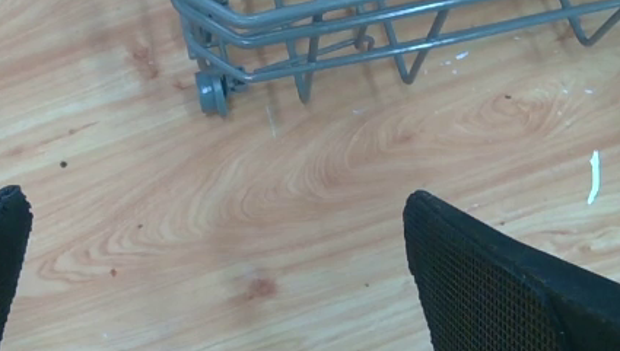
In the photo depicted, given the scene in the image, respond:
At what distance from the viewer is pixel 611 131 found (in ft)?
1.352

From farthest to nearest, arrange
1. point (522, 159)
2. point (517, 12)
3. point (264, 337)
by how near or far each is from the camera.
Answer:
point (517, 12)
point (522, 159)
point (264, 337)

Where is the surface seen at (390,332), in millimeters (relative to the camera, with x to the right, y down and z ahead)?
(43, 87, 370)

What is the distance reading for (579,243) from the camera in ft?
1.282

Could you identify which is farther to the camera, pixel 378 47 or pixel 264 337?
pixel 378 47

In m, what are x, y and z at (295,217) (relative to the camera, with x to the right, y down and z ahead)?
(-0.010, 0.025, 0.386)

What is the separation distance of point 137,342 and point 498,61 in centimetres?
28.5

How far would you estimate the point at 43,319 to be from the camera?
36.0cm

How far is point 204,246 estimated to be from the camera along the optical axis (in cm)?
37.8

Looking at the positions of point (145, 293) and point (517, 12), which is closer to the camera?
point (145, 293)

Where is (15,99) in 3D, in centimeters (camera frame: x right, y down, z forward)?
(-19.9, -5.0, 39.9)

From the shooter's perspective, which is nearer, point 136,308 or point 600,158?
point 136,308

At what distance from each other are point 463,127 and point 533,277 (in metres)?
0.319

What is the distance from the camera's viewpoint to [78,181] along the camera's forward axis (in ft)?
1.264

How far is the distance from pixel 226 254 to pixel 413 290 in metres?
0.109

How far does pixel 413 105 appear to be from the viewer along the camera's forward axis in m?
0.411

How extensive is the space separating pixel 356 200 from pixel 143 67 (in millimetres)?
165

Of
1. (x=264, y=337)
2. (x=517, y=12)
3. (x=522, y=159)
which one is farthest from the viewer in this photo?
(x=517, y=12)

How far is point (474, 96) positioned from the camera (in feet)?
1.360

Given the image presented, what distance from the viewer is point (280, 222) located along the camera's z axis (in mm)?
385

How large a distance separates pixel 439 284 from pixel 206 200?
0.268 m

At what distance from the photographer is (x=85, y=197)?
383mm

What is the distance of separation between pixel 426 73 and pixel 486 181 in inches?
3.07
